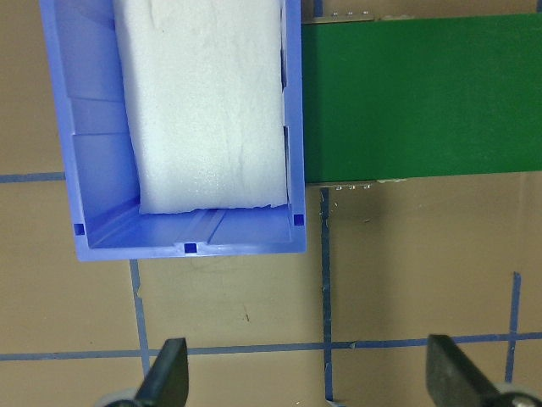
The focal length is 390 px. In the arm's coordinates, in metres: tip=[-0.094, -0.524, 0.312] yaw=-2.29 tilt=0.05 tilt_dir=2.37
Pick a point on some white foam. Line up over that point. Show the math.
White foam: pixel (200, 59)
Going straight down, the gripper lands at: (289, 236)
Offset right in the image ≈ -0.087 m
Offset up in the image ≈ 0.168 m
Image right, in the arm's axes = (cos(yaw), sin(yaw)) = (cos(-2.29), sin(-2.29)) = (-0.659, -0.752)
Image up, in the arm's axes = (-sin(yaw), cos(yaw)) = (0.752, -0.659)
Move = offset right × image right + offset up × image up = -0.087 × (-0.659, -0.752) + 0.168 × (0.752, -0.659) = (0.184, -0.045) m
Target = tip + move = (-0.094, -0.524) + (0.184, -0.045) = (0.090, -0.569) m
Length of the move = √(0.184² + (-0.045)²) = 0.189 m
Already lined up (within 0.02 m)? 0.189 ≥ 0.02, so no
